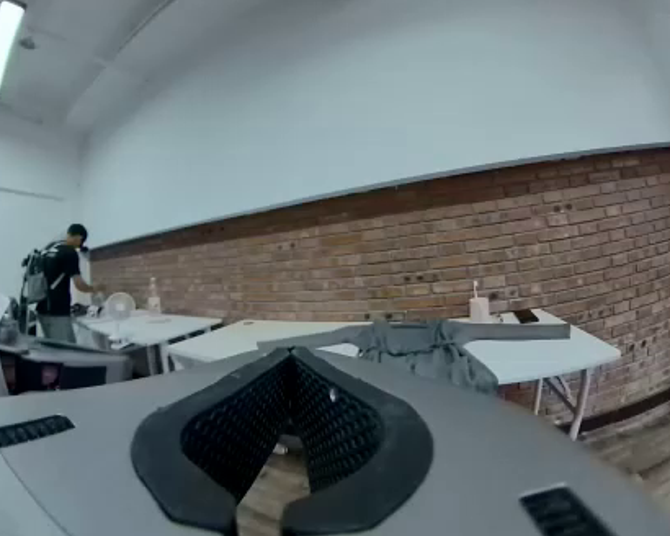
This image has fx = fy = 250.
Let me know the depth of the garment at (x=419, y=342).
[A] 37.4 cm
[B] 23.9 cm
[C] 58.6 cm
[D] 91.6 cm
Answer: [D] 91.6 cm
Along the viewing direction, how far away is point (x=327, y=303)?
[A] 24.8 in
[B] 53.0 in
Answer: [B] 53.0 in
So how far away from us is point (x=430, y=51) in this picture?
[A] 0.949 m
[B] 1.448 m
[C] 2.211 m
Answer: [A] 0.949 m
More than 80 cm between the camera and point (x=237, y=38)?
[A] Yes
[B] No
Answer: [A] Yes
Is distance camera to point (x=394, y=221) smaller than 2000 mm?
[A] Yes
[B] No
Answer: [A] Yes
